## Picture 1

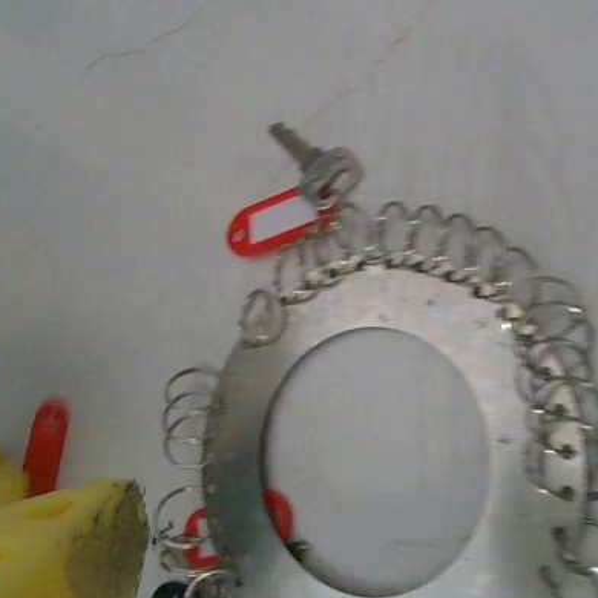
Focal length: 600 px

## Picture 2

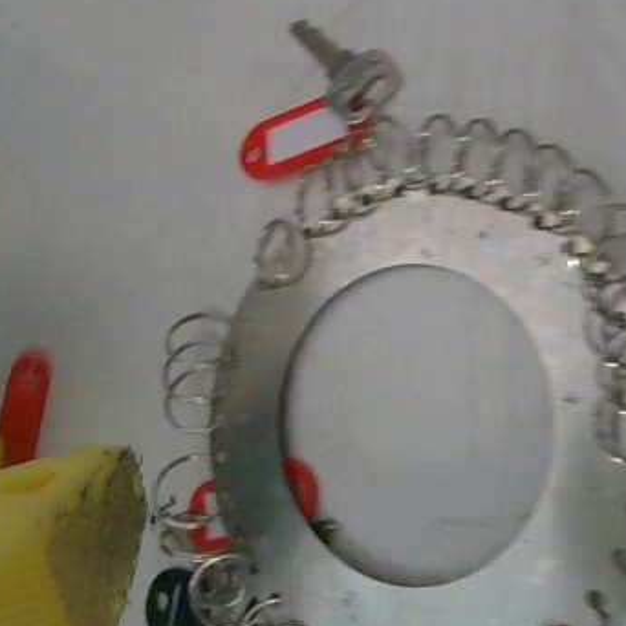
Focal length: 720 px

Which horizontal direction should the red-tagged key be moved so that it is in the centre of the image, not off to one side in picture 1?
Right.
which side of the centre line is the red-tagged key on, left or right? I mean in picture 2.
Left.
